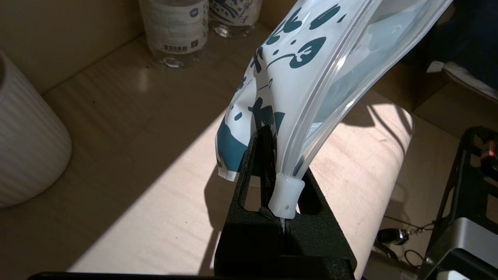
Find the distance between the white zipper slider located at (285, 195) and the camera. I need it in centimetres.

Close to 8.6 cm.

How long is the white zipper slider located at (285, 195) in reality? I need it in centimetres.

Looks like 1.4 cm.

